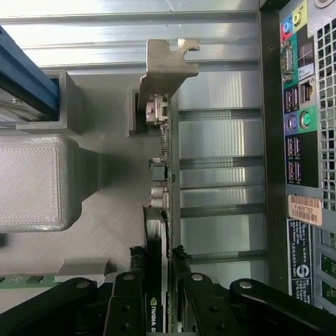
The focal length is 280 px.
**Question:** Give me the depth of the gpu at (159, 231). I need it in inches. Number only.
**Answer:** 5.5

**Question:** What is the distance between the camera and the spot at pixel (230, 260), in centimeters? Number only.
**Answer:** 23.5

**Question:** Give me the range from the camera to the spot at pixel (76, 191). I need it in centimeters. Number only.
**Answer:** 8.5

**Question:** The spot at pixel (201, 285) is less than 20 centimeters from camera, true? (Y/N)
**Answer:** Y

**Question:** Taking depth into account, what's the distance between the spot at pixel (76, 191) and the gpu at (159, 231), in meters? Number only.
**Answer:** 0.065

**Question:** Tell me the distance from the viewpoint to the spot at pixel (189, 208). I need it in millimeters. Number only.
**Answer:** 231

